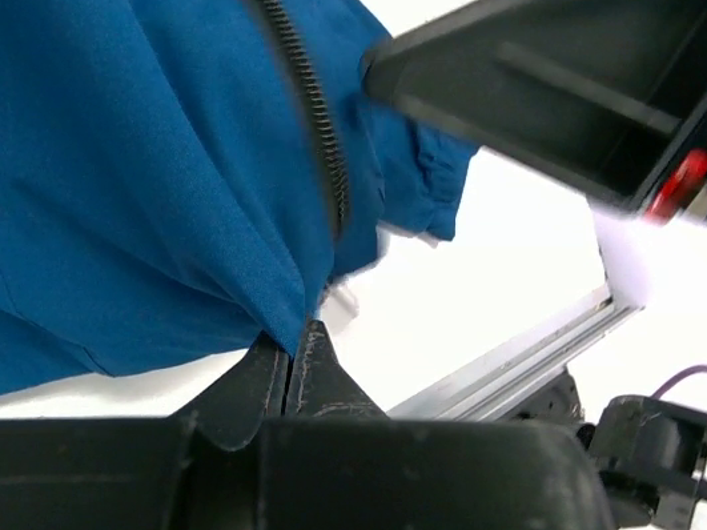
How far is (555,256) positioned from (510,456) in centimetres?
58.4

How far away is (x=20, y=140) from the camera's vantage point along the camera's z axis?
16.5 cm

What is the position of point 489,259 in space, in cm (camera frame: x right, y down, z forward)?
(13.1, -0.7, 49.3)

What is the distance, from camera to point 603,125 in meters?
0.146

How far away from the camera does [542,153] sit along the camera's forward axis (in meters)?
0.150

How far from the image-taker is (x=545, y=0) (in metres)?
0.134

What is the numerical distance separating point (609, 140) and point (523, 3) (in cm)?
4.5

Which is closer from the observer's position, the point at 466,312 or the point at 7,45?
the point at 7,45

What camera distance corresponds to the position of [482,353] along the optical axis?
1.548ft

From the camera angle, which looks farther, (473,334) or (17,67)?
(473,334)

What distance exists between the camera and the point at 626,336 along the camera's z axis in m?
0.617

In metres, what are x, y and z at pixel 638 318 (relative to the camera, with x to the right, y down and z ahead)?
(0.349, 0.065, 0.629)

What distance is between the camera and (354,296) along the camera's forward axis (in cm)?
38.0

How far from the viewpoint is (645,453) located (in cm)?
34.8

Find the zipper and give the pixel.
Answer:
(314,108)

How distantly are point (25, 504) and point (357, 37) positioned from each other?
39.9 cm

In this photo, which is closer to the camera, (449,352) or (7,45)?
(7,45)
